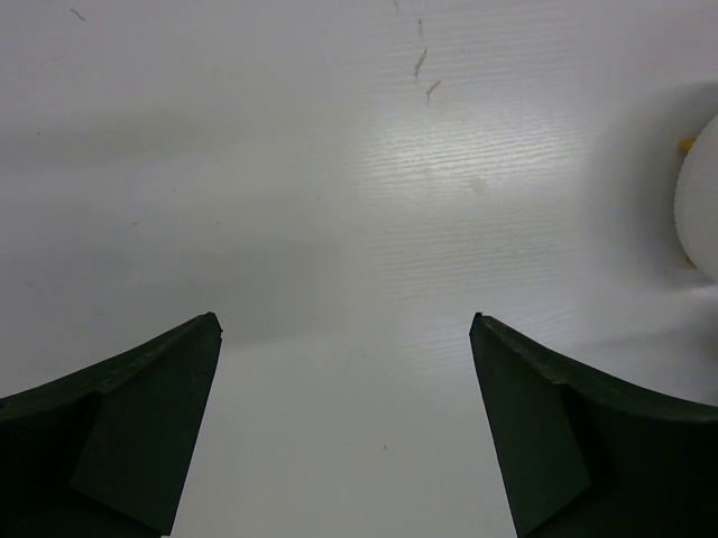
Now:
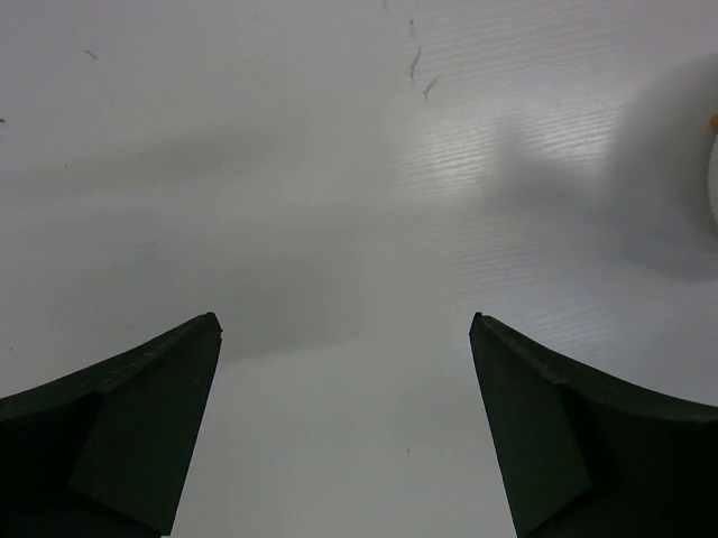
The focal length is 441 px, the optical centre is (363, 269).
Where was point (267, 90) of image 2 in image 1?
[269, 74]
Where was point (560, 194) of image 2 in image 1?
[545, 202]
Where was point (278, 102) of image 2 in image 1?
[280, 88]
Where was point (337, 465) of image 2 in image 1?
[313, 463]
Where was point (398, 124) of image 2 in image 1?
[399, 122]
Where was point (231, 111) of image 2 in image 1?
[230, 93]
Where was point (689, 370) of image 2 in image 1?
[645, 373]
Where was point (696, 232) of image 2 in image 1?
[660, 246]
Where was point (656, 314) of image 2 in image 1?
[622, 320]
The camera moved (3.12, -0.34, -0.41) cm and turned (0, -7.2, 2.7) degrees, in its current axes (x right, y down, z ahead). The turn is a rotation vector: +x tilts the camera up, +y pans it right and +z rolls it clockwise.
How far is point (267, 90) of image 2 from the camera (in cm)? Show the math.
In image 1: (269, 74)
Lens distortion: small
Without the rotation = (269, 74) rotated by (0, 7.2, -2.7) degrees = (317, 81)
Shift in x = 317 - 267 = 50 px
Pixels from centre = 317 - 363 = -46 px
Depth = (focal length · move right - pixels from centre · move ahead) / shift = (441 · 3.12 - (-46) · (-0.41)) / 50 = (1375.92 - 18.86) / 50 = 1357.06 / 50 = 27.1 cm
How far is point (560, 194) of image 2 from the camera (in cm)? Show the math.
In image 1: (545, 202)
Lens distortion: small
Without the rotation = (545, 202) rotated by (0, 7.2, -2.7) degrees = (610, 187)
Shift in x = 610 - 560 = 50 px
Pixels from centre = 610 - 363 = 247 px
Depth = (focal length · move right - pixels from centre · move ahead) / shift = (441 · 3.12 - 247 · (-0.41)) / 50 = (1375.92 - (-101.27)) / 50 = 1477.19 / 50 = 29.5 cm
